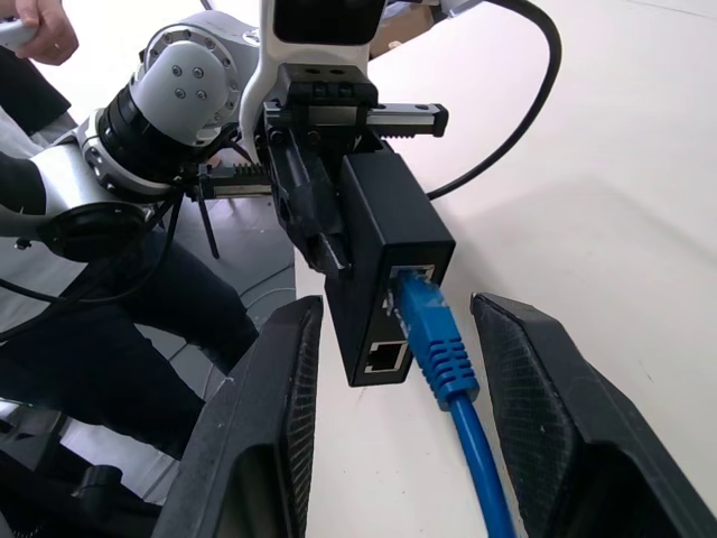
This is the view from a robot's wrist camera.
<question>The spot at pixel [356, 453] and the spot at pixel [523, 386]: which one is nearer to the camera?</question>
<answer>the spot at pixel [523, 386]</answer>
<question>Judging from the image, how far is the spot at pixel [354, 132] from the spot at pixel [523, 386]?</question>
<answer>approx. 11.7 centimeters</answer>
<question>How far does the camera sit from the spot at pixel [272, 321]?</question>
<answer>approx. 8.3 centimeters</answer>
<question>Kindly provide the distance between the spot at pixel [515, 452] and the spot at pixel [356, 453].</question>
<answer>approx. 15.2 centimeters</answer>
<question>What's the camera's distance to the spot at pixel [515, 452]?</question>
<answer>approx. 7.5 centimeters</answer>
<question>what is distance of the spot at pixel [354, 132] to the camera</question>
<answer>approx. 16.3 centimeters</answer>
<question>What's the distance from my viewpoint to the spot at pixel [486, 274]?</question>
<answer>approx. 25.6 centimeters</answer>
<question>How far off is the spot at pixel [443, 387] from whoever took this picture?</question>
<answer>approx. 8.7 centimeters</answer>
